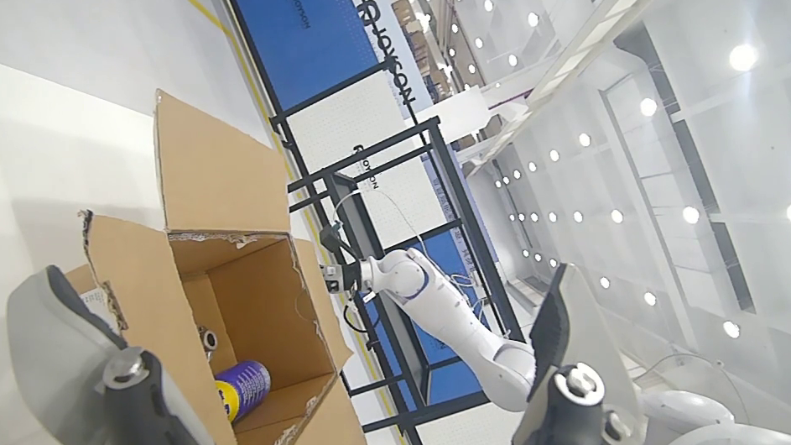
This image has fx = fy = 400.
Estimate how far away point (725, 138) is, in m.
4.035
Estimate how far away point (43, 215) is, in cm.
40.8
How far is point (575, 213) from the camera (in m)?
6.072
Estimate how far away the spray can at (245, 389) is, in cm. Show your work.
Actual size ≈ 6.1 cm
Endpoints: (234, 366), (254, 407)
Size in the image = √((254 − 234)² + (407 − 366)²) = 46 px
Depth = focal length × actual size / size in the image = 400 × 6.1 / 46 = 53.0 cm
